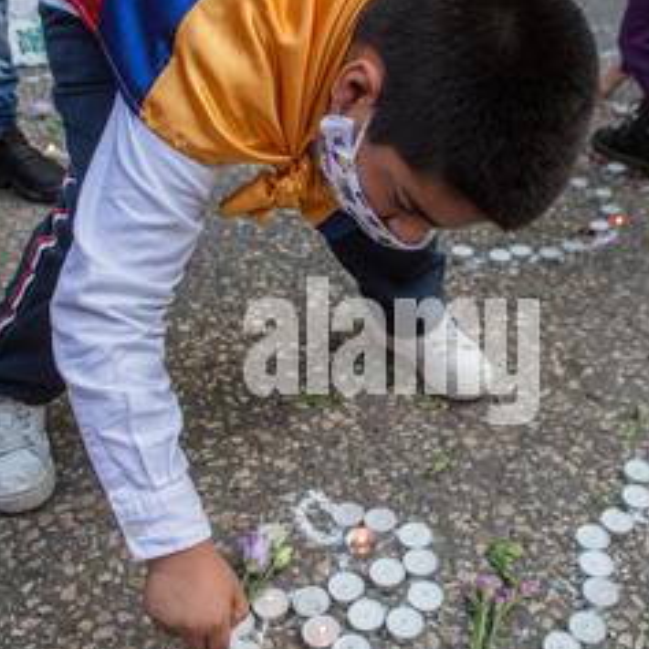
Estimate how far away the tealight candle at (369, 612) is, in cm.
130.8
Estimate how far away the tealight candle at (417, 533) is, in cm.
143.7
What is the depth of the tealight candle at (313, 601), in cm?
132.8
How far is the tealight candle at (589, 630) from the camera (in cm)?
129.1
